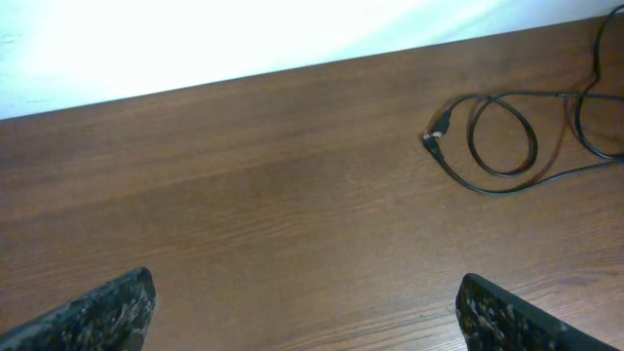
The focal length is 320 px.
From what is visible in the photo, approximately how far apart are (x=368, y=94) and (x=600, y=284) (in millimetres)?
426

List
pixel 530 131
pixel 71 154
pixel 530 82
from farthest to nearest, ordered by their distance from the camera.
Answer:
pixel 530 82 > pixel 530 131 > pixel 71 154

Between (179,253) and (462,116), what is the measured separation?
18.33 inches

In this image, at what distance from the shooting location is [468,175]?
47.4 centimetres

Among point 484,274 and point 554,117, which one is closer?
point 484,274

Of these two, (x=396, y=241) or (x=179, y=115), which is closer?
(x=396, y=241)

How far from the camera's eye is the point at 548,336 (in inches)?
2.47

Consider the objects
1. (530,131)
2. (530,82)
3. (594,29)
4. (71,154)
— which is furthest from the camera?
(594,29)

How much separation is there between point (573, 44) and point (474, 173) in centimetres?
34.3

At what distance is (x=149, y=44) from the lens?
1.265 feet

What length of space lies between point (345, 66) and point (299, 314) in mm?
378

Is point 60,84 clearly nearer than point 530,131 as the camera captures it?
Yes

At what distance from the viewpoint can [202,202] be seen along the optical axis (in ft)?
1.412

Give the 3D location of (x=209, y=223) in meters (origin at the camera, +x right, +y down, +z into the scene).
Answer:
(-0.138, 0.064, 0.422)

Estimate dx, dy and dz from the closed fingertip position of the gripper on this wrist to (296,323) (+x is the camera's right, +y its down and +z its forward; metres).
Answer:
(-0.019, 0.150, 0.298)

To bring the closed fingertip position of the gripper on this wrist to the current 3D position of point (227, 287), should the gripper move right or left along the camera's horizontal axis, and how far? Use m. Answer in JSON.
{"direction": "left", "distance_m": 0.107}

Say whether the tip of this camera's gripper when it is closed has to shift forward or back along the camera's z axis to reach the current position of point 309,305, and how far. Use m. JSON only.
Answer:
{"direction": "forward", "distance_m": 0.306}

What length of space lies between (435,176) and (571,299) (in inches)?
9.62

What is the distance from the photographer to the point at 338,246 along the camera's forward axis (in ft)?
1.401

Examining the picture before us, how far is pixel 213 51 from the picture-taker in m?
0.424

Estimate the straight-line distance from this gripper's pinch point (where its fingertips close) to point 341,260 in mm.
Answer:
338

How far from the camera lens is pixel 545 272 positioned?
0.437 meters

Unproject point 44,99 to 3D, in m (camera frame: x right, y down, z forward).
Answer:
(-0.366, -0.104, 0.428)

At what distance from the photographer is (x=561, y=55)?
0.561 metres

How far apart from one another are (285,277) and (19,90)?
416mm

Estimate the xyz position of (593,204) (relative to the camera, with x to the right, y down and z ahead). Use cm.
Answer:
(42.6, 4.3, 47.5)

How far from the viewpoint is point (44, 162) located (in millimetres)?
430
